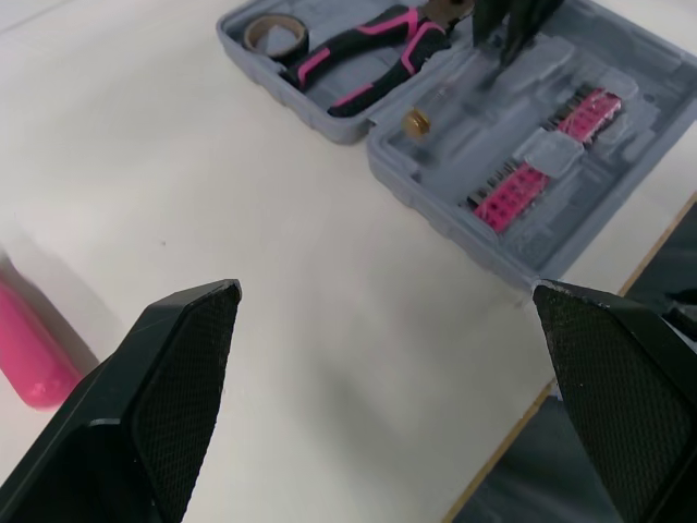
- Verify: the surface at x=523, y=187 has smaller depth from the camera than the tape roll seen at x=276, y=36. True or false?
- True
